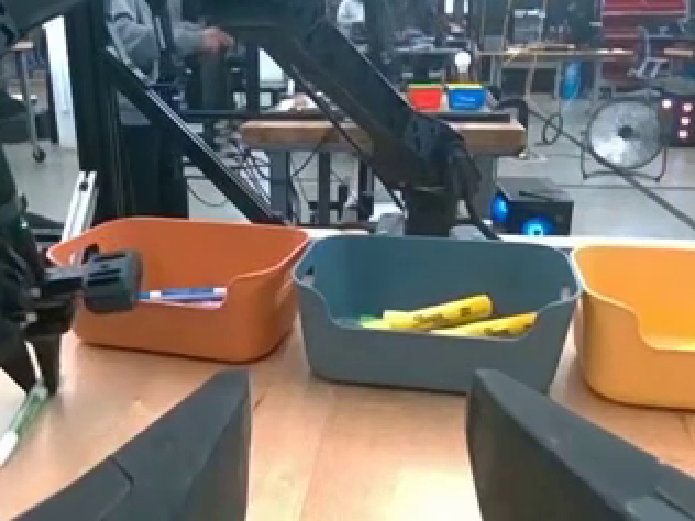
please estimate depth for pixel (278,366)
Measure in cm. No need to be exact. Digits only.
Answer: 56
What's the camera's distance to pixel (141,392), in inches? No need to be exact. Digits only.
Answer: 20
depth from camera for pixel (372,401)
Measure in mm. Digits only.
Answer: 512
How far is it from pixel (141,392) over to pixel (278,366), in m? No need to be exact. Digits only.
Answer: 0.11
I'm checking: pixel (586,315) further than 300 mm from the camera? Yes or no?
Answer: yes
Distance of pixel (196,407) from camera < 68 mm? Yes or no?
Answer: no
